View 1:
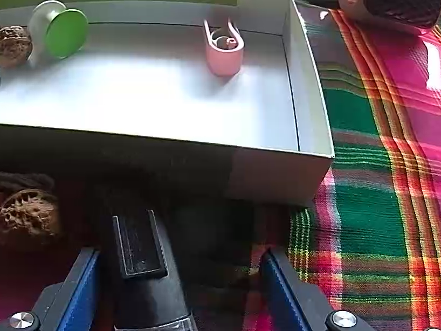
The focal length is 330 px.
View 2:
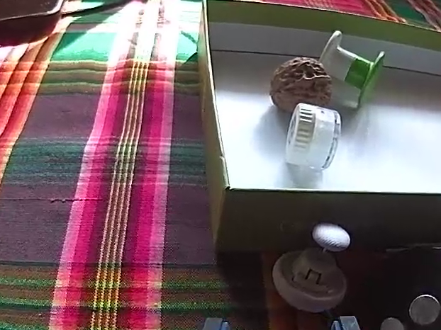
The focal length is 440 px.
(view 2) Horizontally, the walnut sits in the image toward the right.
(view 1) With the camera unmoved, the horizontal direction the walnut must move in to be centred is right.
